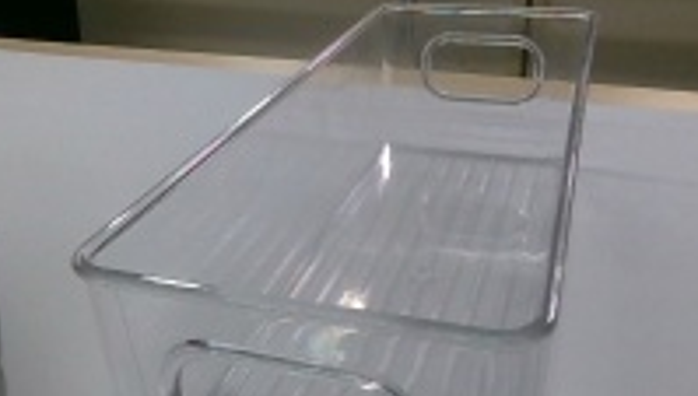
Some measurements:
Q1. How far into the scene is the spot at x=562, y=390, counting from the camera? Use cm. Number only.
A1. 23.3

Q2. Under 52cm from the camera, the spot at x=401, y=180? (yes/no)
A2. Yes

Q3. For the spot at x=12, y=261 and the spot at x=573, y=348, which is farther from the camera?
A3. spot at x=12, y=261

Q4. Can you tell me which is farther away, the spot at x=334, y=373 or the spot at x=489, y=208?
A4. spot at x=489, y=208

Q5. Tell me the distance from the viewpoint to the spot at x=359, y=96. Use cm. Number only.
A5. 34.3

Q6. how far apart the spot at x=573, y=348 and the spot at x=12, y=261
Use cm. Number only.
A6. 21.8

